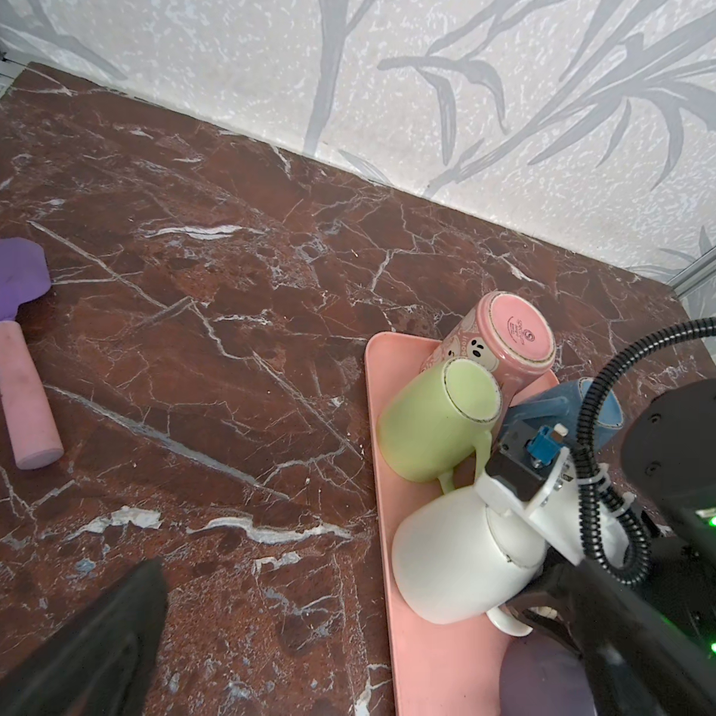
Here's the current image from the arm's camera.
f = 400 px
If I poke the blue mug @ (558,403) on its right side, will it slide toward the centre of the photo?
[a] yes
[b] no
[a] yes

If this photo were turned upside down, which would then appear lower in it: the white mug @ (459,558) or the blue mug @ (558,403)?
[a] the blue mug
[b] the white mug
[a] the blue mug

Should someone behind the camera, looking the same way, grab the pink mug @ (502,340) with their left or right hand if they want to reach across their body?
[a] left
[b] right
[a] left

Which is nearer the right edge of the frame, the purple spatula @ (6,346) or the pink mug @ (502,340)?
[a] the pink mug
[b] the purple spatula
[a] the pink mug

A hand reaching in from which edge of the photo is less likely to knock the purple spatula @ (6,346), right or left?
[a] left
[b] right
[b] right

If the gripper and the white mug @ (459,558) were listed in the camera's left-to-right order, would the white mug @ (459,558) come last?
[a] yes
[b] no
[a] yes

